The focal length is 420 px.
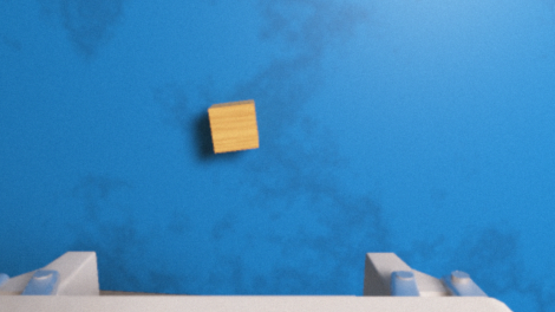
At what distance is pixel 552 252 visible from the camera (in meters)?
0.364

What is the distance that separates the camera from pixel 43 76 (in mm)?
315

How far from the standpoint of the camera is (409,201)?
34.9cm

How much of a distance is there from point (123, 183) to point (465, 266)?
297 millimetres

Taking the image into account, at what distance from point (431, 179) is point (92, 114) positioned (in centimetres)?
27.4

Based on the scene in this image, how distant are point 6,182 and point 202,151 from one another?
0.160m

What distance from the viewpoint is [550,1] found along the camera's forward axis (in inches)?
12.56

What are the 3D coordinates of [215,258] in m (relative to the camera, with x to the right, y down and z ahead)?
(-0.053, 0.087, 0.353)

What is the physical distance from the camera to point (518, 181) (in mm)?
349

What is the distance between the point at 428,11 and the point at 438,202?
0.150 metres

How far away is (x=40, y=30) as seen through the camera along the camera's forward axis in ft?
1.010

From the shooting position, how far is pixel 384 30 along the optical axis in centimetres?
31.8

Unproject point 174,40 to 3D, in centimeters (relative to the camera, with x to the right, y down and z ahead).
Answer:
(-7.7, -8.5, 31.4)

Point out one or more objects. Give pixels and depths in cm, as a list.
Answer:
- cube [234,125]: 29.7 cm

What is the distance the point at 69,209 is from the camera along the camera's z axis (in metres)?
0.338
